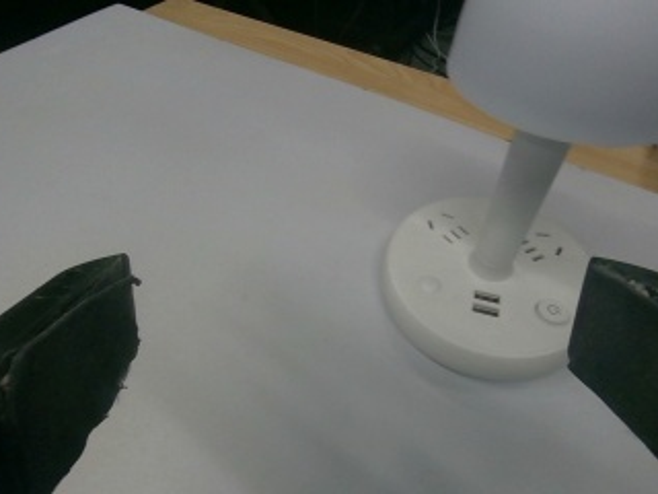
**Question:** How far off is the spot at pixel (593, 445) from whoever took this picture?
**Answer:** Maybe 222 millimeters.

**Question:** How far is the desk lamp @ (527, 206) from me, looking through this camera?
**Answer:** I'd estimate 211 millimeters.

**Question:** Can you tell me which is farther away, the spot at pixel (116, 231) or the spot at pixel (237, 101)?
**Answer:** The spot at pixel (237, 101), I'd say.

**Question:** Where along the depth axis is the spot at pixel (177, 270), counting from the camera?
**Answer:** It's 291 millimeters away.

